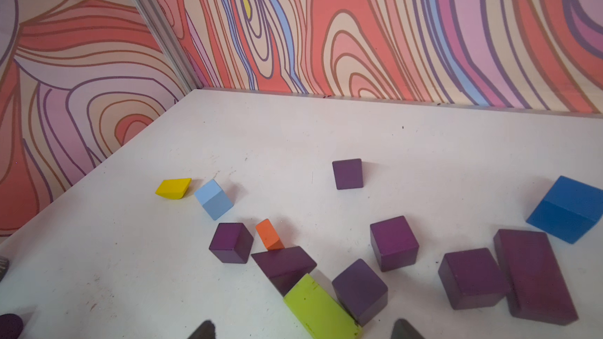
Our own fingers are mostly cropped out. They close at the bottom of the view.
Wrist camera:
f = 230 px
<question>Does the direction the gripper faces take it within 3 centimetres of the lime-green block seen at x=333, y=329?</question>
<answer>No.</answer>
<question>How far ahead of your fingertips is the purple cube seen at x=361, y=290, counting only the way the gripper faces?</question>
<answer>6.5 centimetres.</answer>
<question>How far ahead along the tool axis is the lime-green block seen at x=333, y=329 from the TCP?</question>
<answer>5.4 centimetres.</answer>
<question>What's the approach distance from the fingertips to the blue cube seen at x=210, y=195?</question>
<answer>19.4 centimetres.</answer>
<question>Lateral shift needed to align the end effector with the blue cube seen at x=210, y=195?</question>
<answer>Left 11.4 centimetres.</answer>
